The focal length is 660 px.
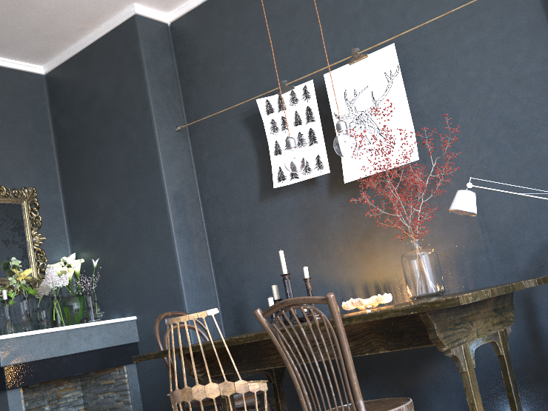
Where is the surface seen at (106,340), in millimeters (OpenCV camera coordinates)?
(-1074, 863, 4174)

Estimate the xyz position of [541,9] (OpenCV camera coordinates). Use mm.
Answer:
(1259, -919, 3125)

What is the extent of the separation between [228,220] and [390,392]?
59.4 inches

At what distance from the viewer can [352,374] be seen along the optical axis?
2.08 meters

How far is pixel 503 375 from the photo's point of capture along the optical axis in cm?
268

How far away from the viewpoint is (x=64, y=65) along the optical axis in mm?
4938

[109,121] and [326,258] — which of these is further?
[109,121]

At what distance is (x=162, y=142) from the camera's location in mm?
4329

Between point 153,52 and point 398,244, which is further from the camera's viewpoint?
point 153,52

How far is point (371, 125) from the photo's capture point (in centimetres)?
356

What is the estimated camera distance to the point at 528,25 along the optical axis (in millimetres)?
3159

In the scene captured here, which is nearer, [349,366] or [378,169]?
[349,366]

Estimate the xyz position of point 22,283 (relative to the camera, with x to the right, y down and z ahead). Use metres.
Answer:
(-1.69, 0.53, 4.40)

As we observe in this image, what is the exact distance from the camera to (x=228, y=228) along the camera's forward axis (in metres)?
4.30

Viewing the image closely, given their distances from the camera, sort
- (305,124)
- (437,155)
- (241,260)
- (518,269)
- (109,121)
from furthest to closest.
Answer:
(109,121) → (241,260) → (305,124) → (437,155) → (518,269)

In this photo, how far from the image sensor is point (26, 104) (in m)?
4.90

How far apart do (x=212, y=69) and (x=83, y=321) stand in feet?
6.24

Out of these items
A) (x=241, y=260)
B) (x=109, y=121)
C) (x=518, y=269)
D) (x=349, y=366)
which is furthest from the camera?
(x=109, y=121)

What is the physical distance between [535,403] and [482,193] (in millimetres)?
1035

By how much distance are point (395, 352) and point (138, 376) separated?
5.92 ft

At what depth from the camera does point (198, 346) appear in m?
2.72

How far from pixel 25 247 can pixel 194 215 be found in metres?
1.23

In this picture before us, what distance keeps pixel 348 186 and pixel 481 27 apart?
3.55 feet
